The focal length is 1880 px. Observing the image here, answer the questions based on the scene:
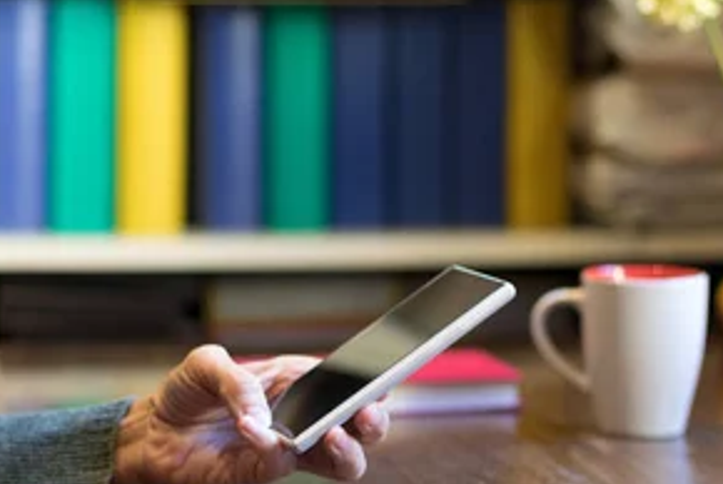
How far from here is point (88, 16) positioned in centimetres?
205

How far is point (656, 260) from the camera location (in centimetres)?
216

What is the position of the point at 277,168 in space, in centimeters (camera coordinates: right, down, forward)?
(-9, -8, 211)

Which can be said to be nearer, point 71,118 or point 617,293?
point 617,293

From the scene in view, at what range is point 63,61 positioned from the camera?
2.05m

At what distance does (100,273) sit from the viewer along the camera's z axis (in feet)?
6.99

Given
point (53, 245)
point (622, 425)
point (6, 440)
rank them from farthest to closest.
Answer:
point (53, 245) → point (622, 425) → point (6, 440)

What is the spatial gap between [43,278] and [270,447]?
1104mm

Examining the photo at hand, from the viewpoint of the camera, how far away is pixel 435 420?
4.81 ft

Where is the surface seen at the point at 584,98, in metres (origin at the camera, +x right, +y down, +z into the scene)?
(0.25, -0.16, 2.13)

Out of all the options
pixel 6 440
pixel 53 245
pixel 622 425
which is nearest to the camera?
pixel 6 440

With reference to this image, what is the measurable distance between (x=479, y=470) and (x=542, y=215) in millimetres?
950

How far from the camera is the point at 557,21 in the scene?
2152 mm

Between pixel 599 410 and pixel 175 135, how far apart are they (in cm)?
85

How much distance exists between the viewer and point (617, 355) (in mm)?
1349

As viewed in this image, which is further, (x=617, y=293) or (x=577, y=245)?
(x=577, y=245)

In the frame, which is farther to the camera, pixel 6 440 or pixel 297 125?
pixel 297 125

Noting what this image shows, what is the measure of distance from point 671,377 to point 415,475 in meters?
0.23

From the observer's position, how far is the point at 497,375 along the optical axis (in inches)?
59.1

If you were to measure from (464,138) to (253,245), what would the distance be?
0.91 ft

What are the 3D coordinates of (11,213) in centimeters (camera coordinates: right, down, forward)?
(-38, -3, 205)

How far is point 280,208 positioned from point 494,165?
0.25 metres

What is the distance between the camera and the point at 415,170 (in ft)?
6.97
